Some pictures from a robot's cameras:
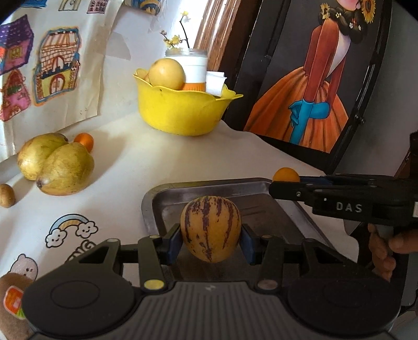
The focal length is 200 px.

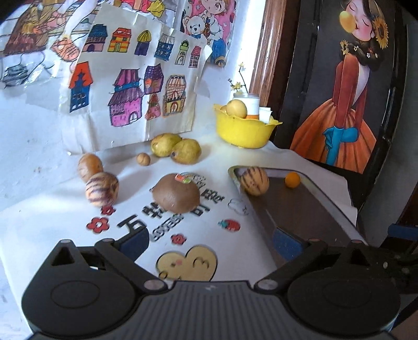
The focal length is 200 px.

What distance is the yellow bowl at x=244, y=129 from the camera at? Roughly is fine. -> 51 cm.
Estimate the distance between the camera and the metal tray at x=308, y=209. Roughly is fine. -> 33 cm.
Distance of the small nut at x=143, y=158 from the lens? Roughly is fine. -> 36 cm.
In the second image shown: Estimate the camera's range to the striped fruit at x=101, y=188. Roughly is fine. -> 22 cm.
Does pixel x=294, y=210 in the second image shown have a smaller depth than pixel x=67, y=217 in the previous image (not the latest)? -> No.
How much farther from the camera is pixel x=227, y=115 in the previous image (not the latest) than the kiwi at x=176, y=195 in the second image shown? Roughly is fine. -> 44 cm.
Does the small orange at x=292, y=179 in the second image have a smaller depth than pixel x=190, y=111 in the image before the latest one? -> No.
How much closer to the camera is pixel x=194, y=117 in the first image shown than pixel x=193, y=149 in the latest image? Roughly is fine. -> 7 cm.
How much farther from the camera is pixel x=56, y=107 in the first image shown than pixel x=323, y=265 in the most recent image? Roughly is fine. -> 11 cm.
